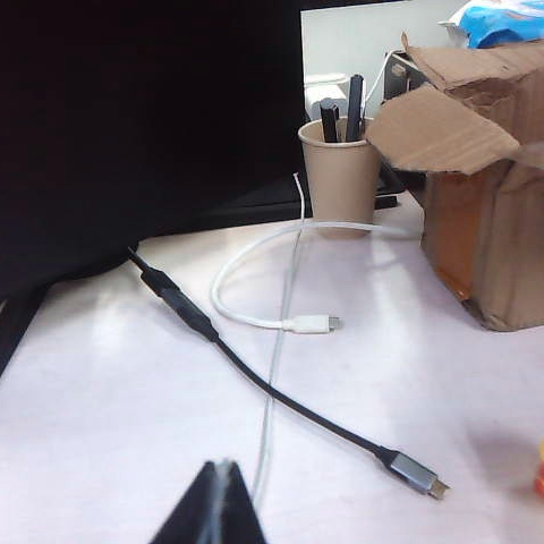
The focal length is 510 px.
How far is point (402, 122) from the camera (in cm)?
31.2
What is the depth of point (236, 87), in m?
0.39
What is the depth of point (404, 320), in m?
0.36
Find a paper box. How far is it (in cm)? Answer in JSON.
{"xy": [525, 238], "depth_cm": 30.3}
